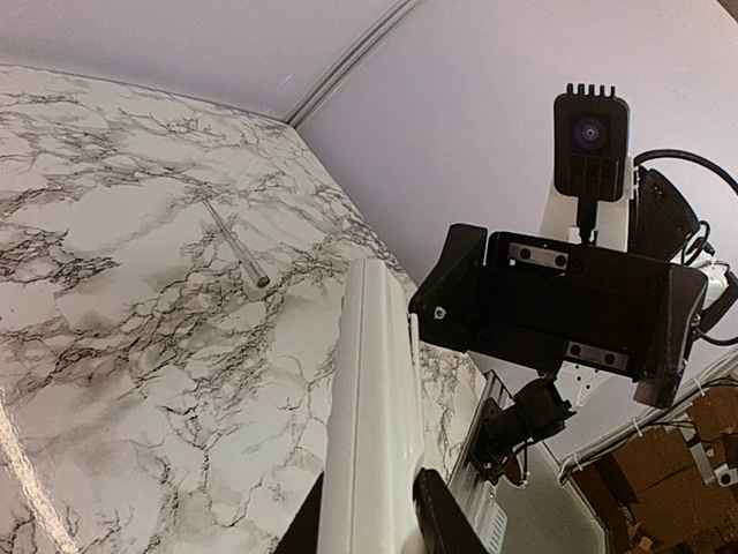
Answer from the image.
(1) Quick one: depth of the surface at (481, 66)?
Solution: The depth of the surface at (481, 66) is 69.2 cm.
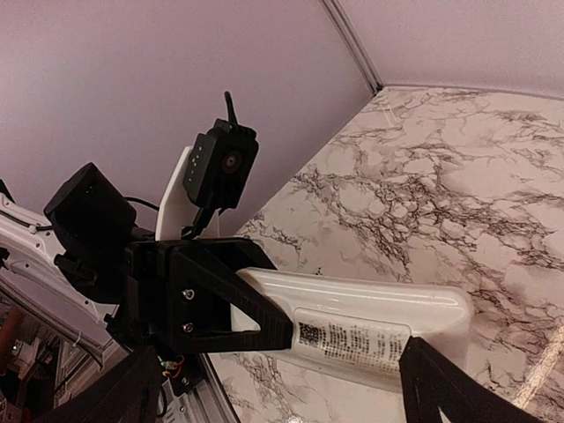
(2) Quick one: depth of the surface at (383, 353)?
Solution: The depth of the surface at (383, 353) is 10.6 cm.
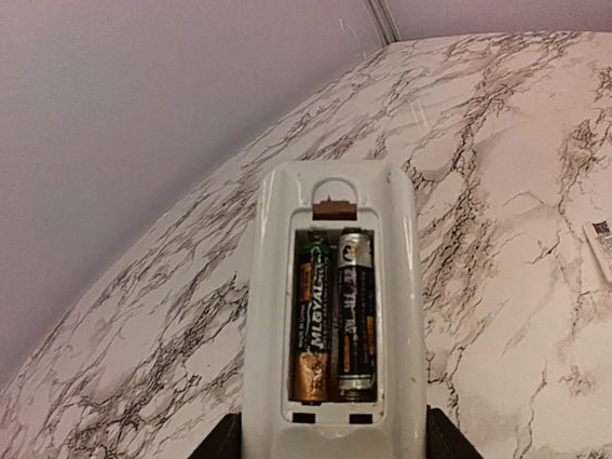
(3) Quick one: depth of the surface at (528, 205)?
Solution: The depth of the surface at (528, 205) is 22.5 cm.
